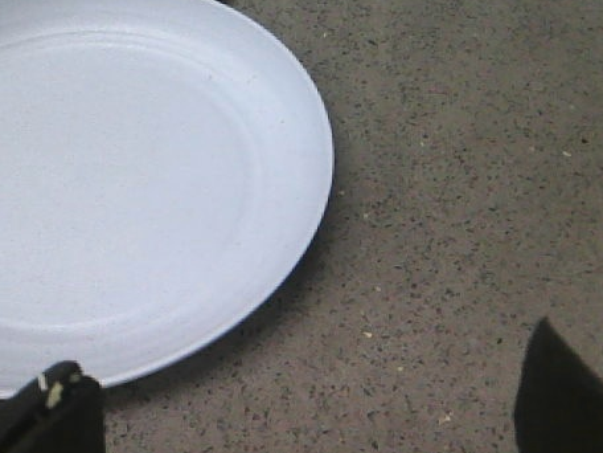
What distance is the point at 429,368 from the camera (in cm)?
26.2

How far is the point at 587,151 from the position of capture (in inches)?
13.23

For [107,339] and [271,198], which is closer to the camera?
[107,339]

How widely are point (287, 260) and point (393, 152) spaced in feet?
0.33

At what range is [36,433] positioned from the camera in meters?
0.09

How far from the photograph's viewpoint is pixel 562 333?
276 millimetres

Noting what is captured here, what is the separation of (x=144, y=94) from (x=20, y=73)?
0.213 feet

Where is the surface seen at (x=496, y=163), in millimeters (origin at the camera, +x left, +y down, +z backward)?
(-97, -31, -328)

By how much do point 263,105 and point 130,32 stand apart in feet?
0.29

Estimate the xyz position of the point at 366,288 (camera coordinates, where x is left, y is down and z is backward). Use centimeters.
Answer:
(-2.8, 2.7, -28.2)

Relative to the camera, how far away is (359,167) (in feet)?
1.05

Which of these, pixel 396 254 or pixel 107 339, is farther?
pixel 396 254

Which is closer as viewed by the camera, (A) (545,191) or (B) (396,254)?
(B) (396,254)

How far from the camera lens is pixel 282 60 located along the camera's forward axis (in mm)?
320

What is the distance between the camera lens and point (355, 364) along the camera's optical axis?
26.1 centimetres

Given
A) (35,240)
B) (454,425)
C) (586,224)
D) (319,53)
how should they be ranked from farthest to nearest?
(319,53) → (586,224) → (35,240) → (454,425)

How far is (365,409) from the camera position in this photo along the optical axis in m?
0.25

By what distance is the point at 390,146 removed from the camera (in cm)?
33.0

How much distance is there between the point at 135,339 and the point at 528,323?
0.530 ft

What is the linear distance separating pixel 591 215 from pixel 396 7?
0.17 m

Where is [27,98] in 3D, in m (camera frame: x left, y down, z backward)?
(0.139, -0.064, -0.329)

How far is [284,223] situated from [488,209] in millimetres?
100

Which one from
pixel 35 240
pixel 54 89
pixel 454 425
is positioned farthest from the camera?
pixel 54 89
